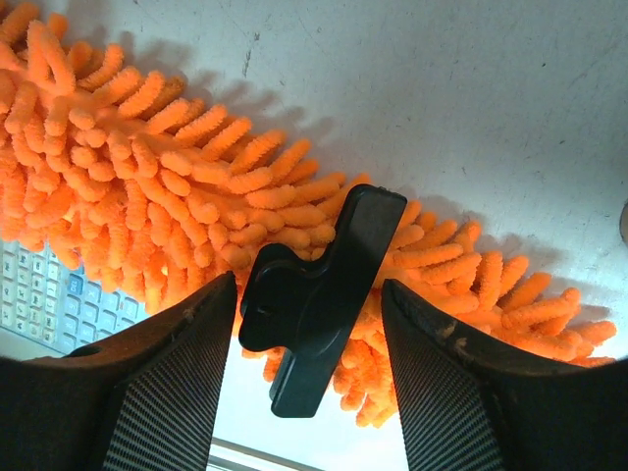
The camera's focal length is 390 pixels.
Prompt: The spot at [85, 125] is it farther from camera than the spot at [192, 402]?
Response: Yes.

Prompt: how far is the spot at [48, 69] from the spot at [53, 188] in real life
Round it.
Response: About 0.05 m.

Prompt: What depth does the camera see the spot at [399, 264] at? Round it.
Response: About 0.15 m.

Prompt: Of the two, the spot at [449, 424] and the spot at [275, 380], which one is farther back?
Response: The spot at [275, 380].

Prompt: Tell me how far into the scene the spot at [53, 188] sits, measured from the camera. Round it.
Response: About 0.15 m.

